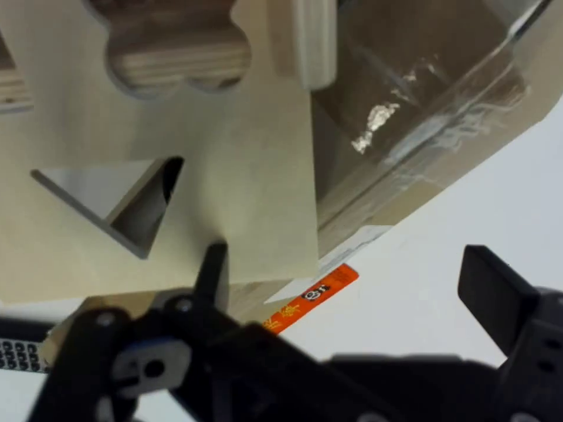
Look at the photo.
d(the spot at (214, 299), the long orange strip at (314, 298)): 9.7 in
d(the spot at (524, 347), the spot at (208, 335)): 2.7 in
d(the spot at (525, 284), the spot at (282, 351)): 3.3 in
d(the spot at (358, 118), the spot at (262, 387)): 3.7 in
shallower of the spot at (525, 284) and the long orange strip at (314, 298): The spot at (525, 284)
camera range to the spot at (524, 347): 3.6 in
